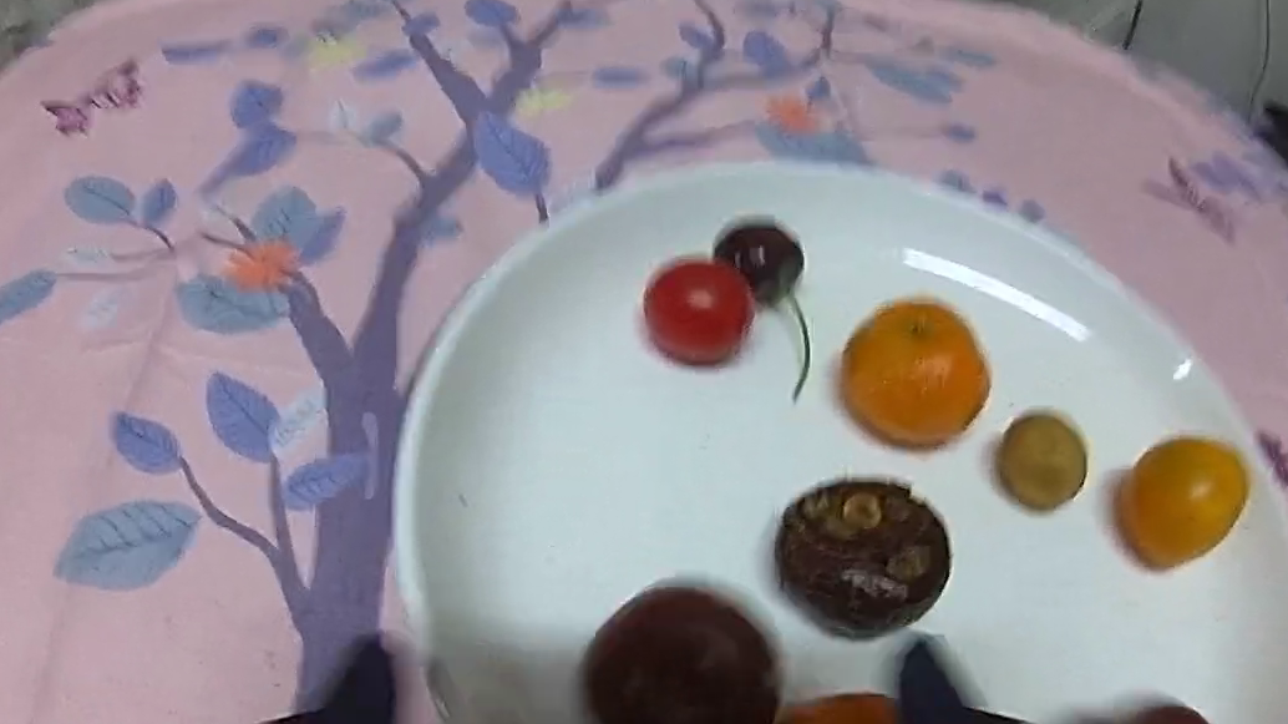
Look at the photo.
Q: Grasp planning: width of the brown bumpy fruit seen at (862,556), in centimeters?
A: Close to 4.0 centimeters.
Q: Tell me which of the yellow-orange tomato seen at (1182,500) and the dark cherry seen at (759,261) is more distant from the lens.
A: The dark cherry is farther.
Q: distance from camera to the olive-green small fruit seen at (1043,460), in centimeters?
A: 19.1 centimeters, roughly.
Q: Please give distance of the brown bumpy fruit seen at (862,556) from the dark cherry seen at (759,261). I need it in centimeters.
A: My estimate is 10.1 centimeters.
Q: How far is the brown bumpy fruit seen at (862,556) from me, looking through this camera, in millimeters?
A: I'd say 165 millimeters.
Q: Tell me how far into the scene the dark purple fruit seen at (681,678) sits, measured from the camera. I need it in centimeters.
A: It's roughly 13.0 centimeters from the lens.
